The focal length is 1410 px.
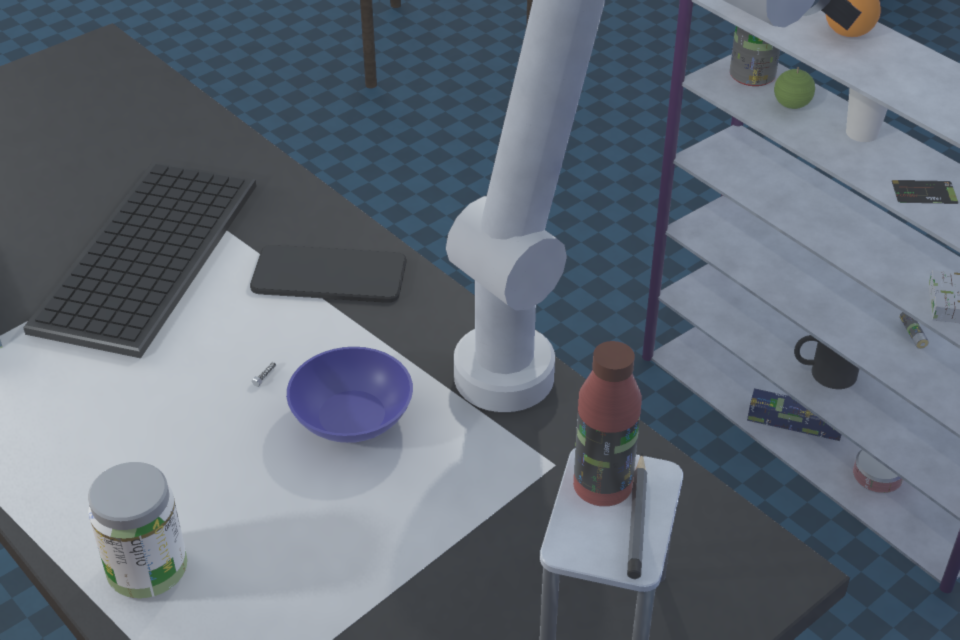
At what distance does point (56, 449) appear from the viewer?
1.331 m

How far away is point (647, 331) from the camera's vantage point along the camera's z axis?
2.604 metres

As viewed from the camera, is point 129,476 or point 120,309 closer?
point 129,476

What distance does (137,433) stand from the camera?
1.347 meters

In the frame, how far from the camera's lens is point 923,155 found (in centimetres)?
209.7

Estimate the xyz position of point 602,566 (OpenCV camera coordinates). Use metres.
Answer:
(0.092, 0.185, 1.062)

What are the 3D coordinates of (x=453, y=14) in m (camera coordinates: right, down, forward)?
(-0.068, -0.780, 3.604)

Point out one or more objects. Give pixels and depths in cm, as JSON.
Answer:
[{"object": "jar", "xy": [137, 530], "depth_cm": 114.4}, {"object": "bottle", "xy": [607, 427], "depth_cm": 104.6}]

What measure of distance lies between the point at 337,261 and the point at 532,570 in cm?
45.6

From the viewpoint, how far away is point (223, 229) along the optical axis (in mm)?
1565

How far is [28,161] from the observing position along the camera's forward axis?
5.503 ft

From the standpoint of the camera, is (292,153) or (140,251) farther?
(292,153)

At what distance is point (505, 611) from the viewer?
3.916 feet

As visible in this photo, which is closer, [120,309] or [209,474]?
[209,474]

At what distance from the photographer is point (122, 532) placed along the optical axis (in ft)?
3.750

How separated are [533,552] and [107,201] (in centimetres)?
69.6

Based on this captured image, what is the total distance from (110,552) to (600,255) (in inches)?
72.31

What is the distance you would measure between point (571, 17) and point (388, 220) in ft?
6.045
